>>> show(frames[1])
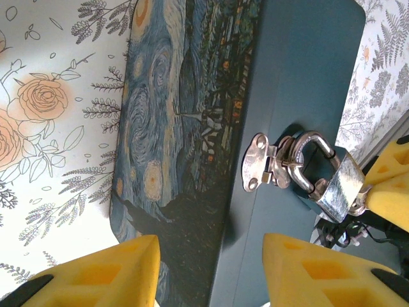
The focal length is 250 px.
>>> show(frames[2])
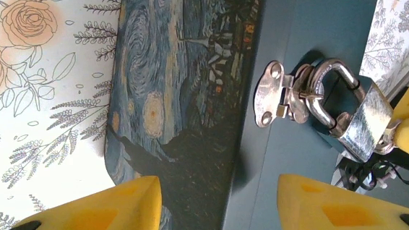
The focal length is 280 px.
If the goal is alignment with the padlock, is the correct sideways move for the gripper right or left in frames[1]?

right

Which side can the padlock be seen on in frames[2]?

right

